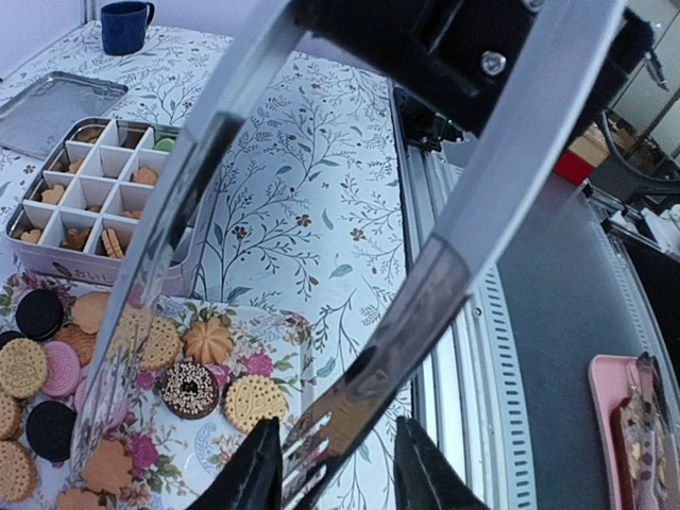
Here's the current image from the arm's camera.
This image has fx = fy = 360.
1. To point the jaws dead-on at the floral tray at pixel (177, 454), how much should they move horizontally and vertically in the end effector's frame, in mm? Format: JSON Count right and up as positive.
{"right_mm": -117, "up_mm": -143}
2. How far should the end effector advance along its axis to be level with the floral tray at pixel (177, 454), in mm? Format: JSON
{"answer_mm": 73}
